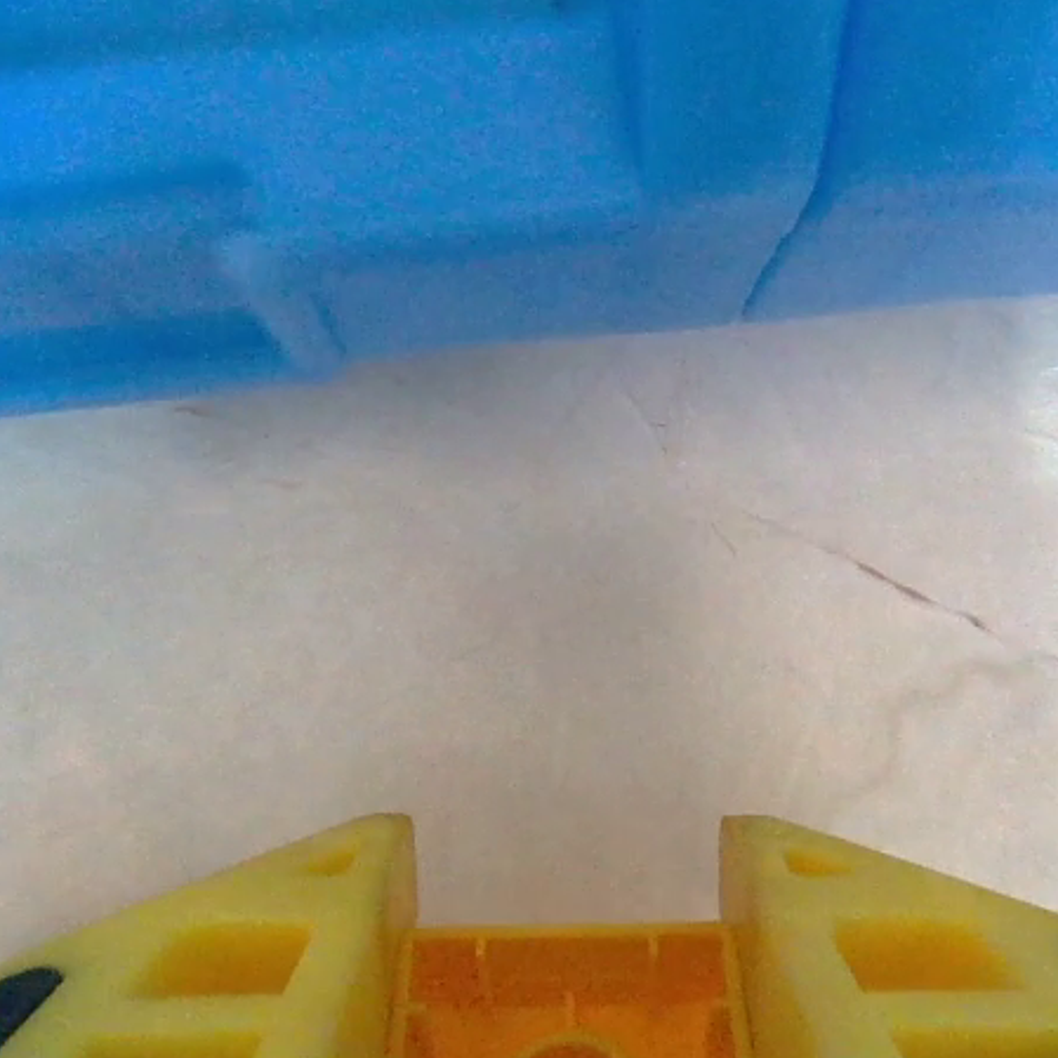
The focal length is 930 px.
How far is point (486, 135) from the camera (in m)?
0.06
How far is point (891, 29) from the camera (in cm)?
5.8
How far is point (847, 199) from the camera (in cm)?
6.7
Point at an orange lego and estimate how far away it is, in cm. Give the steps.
Location: (571, 997)
Edge pixels: (411, 1001), (729, 1001)
Apparent size = 729 - 411 = 318 px
Actual size ≈ 2.6 cm
Depth = focal length × actual size / apparent size = 930 × 2.6 / 318 = 7.6 cm
